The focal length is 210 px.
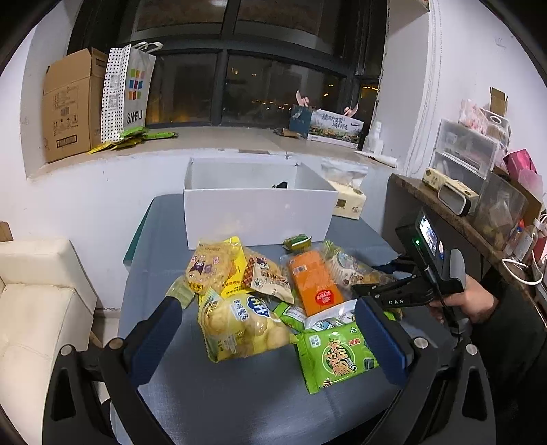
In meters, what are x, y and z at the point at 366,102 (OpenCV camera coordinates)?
(0.535, -0.741, 0.899)

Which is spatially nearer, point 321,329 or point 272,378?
point 272,378

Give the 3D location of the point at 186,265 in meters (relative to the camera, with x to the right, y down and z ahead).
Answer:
(-0.141, 0.048, 0.334)

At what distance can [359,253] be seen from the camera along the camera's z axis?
435 mm

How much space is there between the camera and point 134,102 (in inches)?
23.90

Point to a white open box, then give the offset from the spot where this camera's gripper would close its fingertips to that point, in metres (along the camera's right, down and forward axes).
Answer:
(256, 219), offset (-0.023, -0.066, 0.236)

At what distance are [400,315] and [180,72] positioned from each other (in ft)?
3.992

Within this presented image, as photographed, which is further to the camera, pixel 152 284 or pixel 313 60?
pixel 313 60

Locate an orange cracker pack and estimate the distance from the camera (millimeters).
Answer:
[314,284], 293 millimeters

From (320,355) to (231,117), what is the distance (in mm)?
1078

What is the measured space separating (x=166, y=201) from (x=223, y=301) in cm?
38.8

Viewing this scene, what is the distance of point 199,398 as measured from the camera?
17.0 cm

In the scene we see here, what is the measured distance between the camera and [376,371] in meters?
0.215

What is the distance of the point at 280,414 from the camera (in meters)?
0.169

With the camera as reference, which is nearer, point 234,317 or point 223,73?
point 234,317

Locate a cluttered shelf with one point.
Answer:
(461, 205)

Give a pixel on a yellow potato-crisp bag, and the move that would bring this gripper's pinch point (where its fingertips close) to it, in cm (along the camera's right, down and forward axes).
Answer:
(239, 328), offset (-3.2, 6.1, 7.5)

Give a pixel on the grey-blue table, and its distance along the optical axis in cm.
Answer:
[239,393], 18.4 cm

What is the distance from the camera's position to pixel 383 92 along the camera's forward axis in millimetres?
723

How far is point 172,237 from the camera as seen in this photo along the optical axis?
0.389 m

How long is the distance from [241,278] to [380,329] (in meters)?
0.235

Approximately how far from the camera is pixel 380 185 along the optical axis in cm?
74.3

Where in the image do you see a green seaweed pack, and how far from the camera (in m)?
[338, 356], 0.213 m
